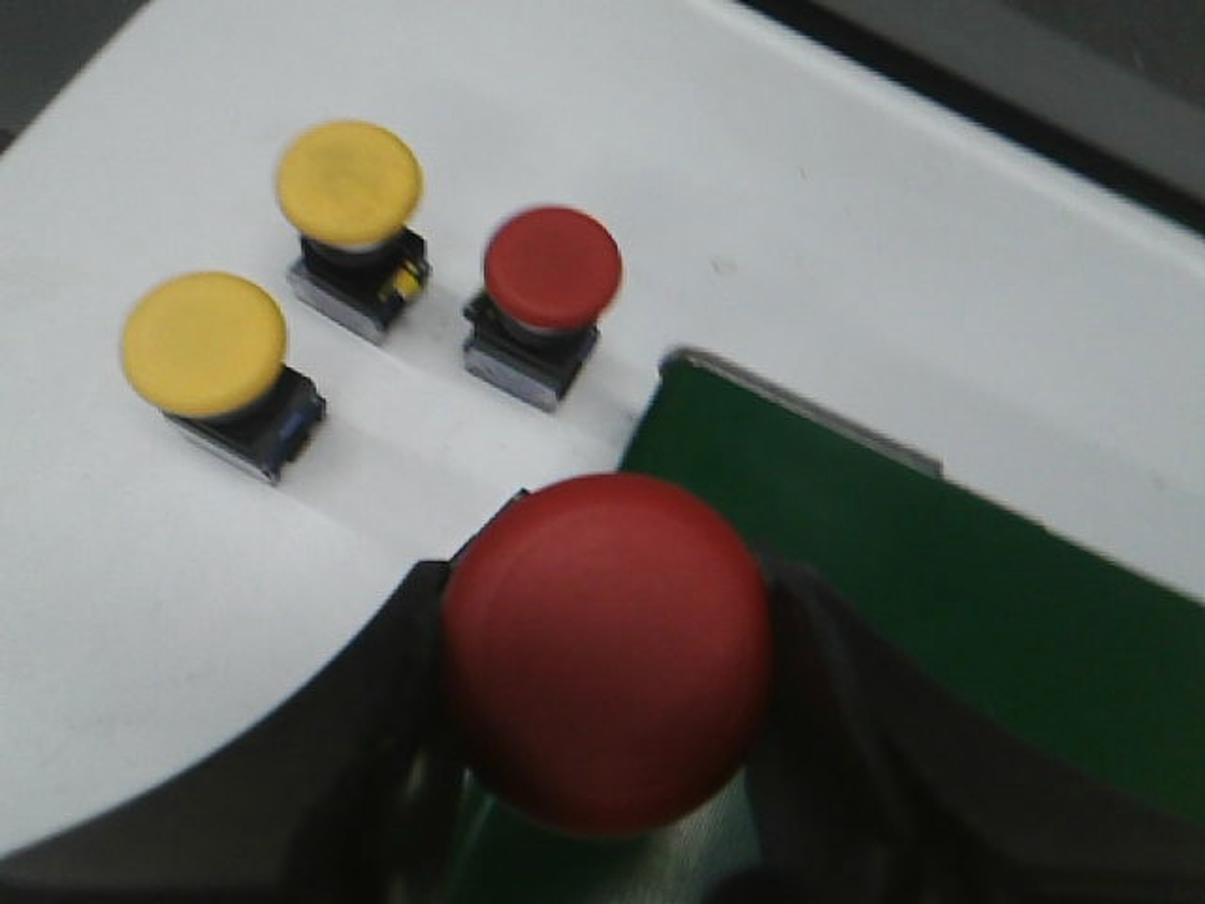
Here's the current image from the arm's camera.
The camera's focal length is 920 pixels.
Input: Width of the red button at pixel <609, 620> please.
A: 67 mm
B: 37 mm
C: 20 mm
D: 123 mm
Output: B
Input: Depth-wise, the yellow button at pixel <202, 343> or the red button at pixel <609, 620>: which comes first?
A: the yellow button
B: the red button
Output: B
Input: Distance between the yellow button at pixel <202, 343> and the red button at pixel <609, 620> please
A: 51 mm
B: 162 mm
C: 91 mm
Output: B
